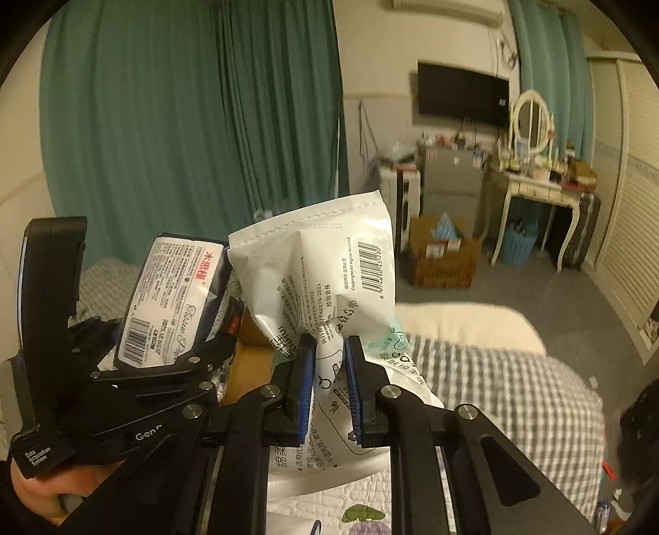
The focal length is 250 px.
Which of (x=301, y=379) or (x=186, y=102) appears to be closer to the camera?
(x=301, y=379)

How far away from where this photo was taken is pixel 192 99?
122.3cm

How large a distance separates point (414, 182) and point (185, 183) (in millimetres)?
1448

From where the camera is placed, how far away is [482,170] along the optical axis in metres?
1.45

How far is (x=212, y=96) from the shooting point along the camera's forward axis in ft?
4.63

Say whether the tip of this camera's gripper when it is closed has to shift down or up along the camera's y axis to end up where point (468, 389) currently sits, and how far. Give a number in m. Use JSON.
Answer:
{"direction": "down", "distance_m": 0.128}

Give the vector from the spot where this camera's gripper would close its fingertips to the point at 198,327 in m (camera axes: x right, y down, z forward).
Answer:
(-0.079, -0.005, 0.006)

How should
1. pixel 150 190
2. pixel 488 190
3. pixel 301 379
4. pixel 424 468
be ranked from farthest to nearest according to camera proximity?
pixel 488 190 > pixel 150 190 > pixel 301 379 > pixel 424 468

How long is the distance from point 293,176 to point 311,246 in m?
2.10

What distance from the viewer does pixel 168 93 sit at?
1.00 meters

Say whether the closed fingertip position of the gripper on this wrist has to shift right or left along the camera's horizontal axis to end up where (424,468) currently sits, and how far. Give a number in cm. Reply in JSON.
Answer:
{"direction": "right", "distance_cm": 2.2}

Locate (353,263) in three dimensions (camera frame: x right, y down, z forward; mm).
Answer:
(12, -6, 125)

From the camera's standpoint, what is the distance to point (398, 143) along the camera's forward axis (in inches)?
57.21

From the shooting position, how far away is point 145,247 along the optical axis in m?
1.10

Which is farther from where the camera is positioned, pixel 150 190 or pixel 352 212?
pixel 150 190

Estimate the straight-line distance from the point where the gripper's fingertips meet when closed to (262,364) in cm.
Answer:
28.3

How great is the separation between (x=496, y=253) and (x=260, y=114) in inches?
84.00

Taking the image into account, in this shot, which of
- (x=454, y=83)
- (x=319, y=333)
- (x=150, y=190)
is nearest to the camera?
(x=319, y=333)

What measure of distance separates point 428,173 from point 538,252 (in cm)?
133.2

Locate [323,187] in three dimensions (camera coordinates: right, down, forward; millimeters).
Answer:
(-41, -741, 2039)

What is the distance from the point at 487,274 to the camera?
1.50 meters

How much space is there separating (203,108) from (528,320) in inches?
100.33

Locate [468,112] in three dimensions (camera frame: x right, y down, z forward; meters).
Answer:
(0.996, -1.170, 1.333)

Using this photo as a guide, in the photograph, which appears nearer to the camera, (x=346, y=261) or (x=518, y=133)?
(x=346, y=261)

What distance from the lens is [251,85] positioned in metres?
1.57

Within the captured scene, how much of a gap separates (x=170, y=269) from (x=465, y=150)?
168.1 cm

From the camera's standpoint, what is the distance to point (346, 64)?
54.55 inches
